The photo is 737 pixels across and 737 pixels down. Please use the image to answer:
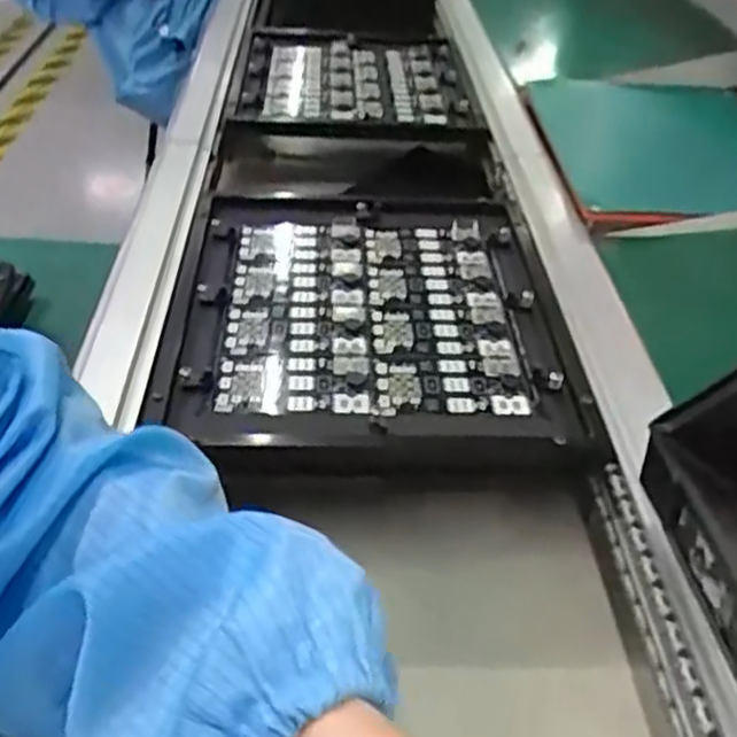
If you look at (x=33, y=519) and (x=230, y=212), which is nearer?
(x=33, y=519)

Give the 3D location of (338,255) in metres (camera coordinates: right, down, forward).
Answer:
(-0.024, -0.090, 0.617)

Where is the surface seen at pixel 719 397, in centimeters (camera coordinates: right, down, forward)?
(16.2, 1.4, 35.9)

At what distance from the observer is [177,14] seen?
5.413 feet

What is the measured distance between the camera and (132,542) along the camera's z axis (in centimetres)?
28.3

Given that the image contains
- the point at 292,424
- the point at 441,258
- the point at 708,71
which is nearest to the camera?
the point at 292,424

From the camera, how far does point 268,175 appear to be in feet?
3.68

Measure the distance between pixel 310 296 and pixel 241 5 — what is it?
71.3cm

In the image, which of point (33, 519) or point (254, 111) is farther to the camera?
point (254, 111)

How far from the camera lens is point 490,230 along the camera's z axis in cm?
64.5

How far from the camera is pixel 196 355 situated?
503 mm

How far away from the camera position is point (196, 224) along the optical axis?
62.8cm

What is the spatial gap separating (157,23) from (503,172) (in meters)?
1.20

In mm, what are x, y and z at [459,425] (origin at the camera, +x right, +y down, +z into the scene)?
(55, 34, 467)

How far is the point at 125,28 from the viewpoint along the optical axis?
167.1 centimetres

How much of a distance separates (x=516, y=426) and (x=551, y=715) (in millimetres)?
172

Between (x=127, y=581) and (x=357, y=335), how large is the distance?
29.7 cm

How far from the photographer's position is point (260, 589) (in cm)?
25.9

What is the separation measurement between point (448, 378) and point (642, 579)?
0.17 m

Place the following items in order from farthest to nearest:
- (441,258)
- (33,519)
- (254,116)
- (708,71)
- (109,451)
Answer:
(708,71) > (254,116) > (441,258) > (109,451) > (33,519)

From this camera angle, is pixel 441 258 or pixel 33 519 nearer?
pixel 33 519

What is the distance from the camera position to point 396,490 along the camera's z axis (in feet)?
1.80

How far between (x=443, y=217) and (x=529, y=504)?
26.0 cm
